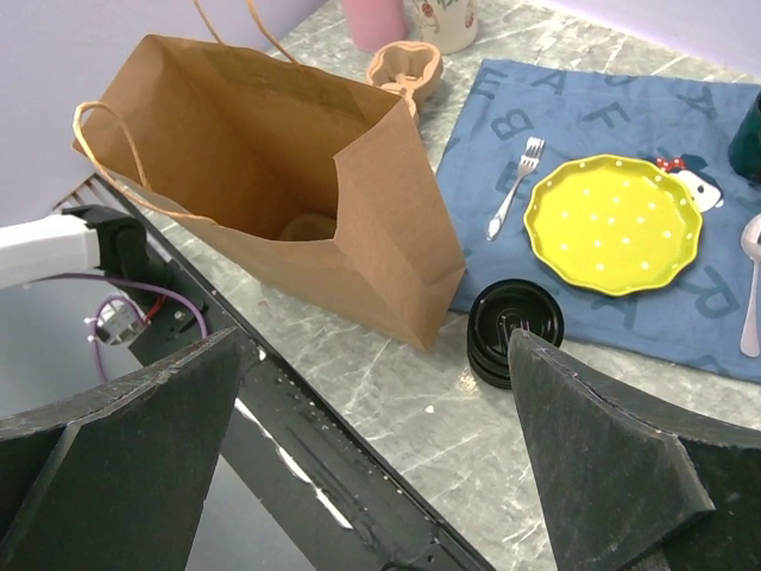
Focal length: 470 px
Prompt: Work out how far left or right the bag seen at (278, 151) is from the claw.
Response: Probably 11.9 centimetres to the left.

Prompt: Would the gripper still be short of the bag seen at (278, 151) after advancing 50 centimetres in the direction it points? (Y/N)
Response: N

